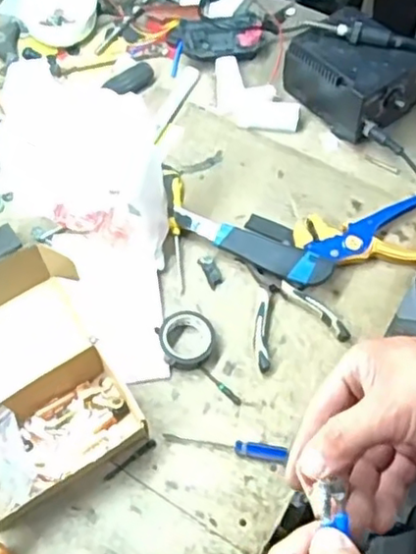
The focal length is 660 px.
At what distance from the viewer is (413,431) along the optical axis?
1.165ft

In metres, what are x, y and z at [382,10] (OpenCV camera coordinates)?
(0.422, -0.647, 1.620)

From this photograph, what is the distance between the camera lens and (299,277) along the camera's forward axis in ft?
2.398

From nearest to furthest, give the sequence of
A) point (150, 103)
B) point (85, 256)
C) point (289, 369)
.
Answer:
1. point (289, 369)
2. point (85, 256)
3. point (150, 103)

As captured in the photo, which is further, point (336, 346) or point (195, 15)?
point (195, 15)

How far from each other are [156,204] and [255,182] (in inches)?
5.50

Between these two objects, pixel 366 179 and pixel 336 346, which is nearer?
pixel 336 346

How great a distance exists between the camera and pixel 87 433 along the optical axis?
0.677 m

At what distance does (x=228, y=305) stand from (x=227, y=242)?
0.243 feet

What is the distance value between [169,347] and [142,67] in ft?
1.329

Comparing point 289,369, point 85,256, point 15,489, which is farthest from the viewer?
point 85,256

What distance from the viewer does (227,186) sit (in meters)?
0.827

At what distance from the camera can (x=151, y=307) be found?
2.488 ft

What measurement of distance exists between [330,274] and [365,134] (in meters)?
0.202

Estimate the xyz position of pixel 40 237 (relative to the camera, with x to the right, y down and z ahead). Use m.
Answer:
(-0.204, -0.049, 0.795)

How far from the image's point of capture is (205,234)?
776 millimetres

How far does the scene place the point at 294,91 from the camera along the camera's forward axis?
87.6 cm

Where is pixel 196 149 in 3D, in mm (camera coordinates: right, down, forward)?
(-15, -163, 846)

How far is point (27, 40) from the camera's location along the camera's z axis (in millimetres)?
929

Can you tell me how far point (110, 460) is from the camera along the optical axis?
0.669 meters

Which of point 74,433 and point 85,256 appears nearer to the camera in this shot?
point 74,433

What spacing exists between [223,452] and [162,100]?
0.476 m

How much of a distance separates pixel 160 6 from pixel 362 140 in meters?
0.362
